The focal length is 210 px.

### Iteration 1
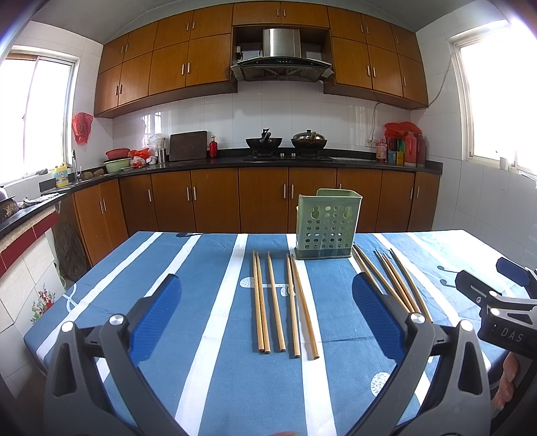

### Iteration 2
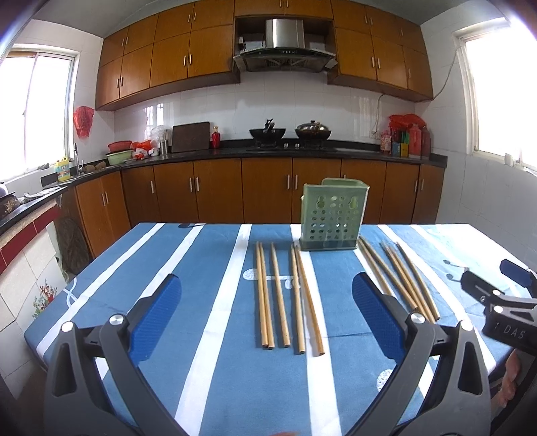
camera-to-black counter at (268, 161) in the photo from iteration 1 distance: 151 centimeters
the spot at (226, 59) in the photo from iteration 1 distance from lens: 137 centimeters
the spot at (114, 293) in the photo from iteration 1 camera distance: 29 centimeters
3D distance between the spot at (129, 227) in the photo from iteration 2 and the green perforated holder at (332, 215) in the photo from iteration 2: 197 centimeters
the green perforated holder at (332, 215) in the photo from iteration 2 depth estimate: 40 centimeters
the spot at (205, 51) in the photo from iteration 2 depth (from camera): 130 centimeters
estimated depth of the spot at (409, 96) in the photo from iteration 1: 142 centimeters
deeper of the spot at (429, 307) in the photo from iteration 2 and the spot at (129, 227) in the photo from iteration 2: the spot at (129, 227) in the photo from iteration 2
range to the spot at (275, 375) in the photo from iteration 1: 19 centimeters
